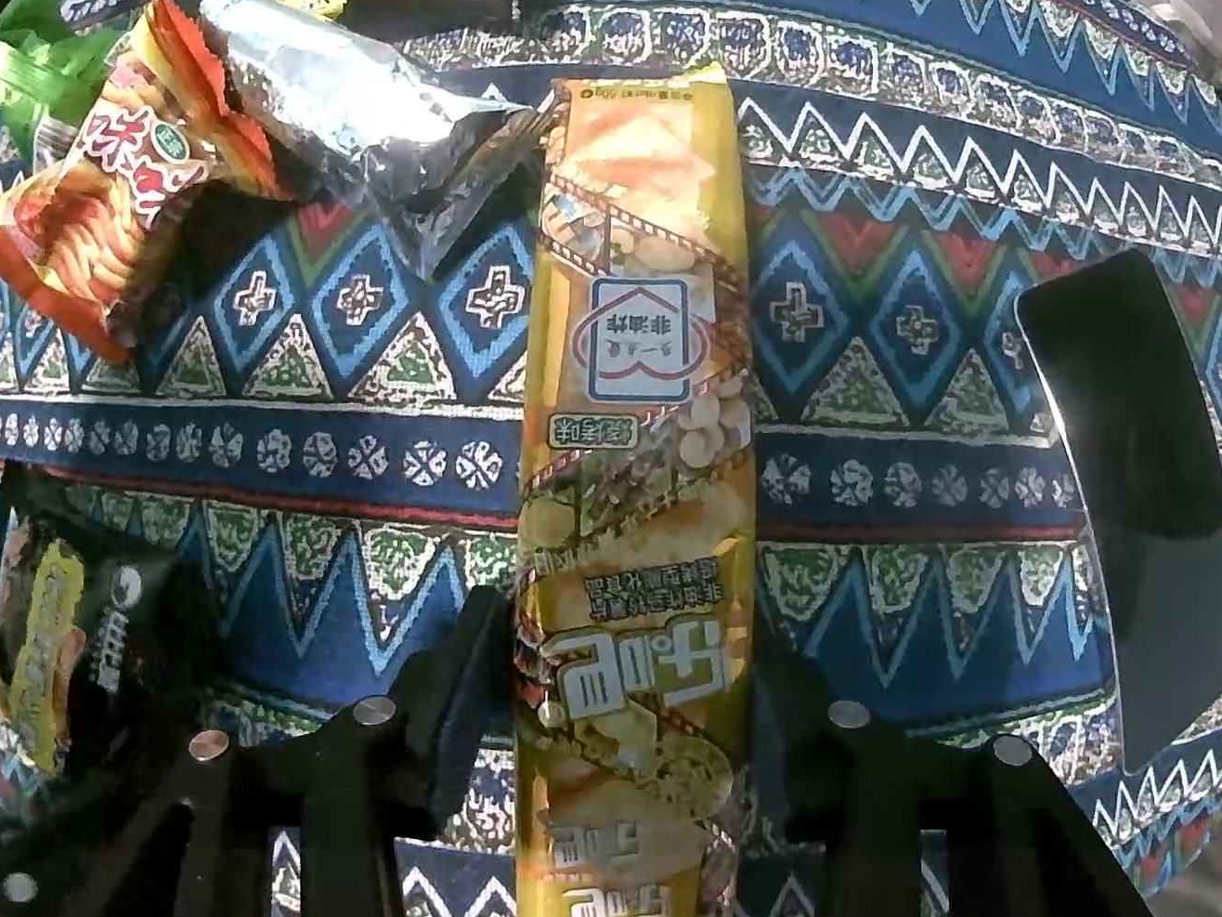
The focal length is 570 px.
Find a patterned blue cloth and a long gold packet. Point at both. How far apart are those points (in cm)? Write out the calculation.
Patterned blue cloth: at (962, 123), depth ≈ 12.1 cm
Long gold packet: at (637, 433), depth ≈ 9.9 cm
Offset in the image plane ≈ 13.4 cm
Depth offset = 12.1 - 9.9 = 2.2 cm
Distance = √(offset in the image plane² + depth offset²) = √(13.4² + 2.2²) = 13.6 cm
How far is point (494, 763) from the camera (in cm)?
10.7
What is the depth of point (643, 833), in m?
0.086
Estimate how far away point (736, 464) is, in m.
0.099
